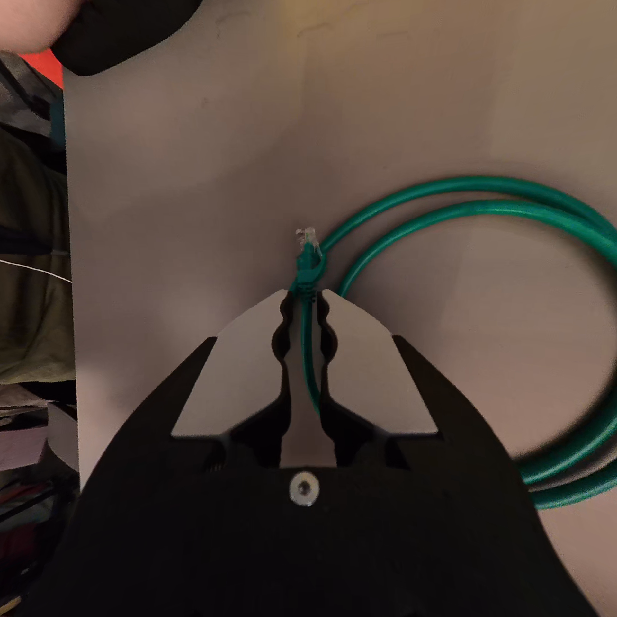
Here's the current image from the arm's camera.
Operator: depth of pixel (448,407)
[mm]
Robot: 70 millimeters or so.
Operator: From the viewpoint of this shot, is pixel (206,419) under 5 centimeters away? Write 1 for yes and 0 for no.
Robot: 0
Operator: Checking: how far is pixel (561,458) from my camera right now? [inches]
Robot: 4.3 inches from the camera.
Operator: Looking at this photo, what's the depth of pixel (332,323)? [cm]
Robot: Roughly 10.3 centimeters.
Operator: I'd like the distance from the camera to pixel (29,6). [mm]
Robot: 182 millimeters from the camera.
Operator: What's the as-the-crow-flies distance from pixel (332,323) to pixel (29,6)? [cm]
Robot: approx 31.1 centimeters
